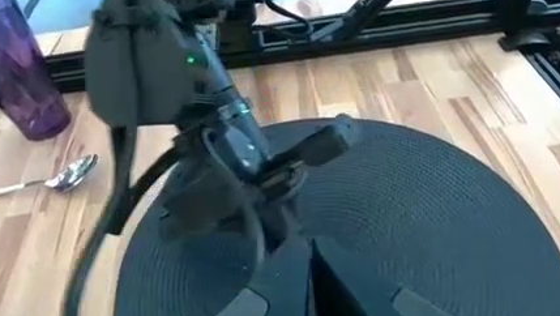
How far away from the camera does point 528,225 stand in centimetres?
37.1

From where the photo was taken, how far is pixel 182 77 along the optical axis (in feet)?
0.786

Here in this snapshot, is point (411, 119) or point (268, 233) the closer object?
point (268, 233)

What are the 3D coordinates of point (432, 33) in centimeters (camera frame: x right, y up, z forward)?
(20.9, 17.0, 59.2)

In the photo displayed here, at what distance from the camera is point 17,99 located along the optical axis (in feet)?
1.651

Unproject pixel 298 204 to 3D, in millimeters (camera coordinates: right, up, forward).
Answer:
(18, -46, 414)

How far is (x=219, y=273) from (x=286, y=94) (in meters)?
0.262

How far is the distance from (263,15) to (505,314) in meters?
0.533

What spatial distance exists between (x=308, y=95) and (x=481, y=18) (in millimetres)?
272

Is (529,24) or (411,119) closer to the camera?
(411,119)

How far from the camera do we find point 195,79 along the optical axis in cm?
25.1

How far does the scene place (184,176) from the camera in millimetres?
274

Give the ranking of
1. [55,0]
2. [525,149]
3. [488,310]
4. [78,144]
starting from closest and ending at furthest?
1. [488,310]
2. [525,149]
3. [78,144]
4. [55,0]

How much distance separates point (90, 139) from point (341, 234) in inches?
13.25

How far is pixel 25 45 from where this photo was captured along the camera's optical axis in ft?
1.604

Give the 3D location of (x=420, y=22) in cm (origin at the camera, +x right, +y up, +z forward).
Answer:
(20.0, 19.1, 61.2)

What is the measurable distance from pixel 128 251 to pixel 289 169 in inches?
7.39

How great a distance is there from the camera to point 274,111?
52.4 cm

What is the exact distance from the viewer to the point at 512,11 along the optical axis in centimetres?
56.4

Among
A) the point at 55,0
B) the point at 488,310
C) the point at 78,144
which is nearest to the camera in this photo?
the point at 488,310

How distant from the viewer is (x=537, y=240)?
0.359 metres

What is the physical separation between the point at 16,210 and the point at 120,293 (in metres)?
0.180

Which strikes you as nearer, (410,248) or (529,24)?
(410,248)
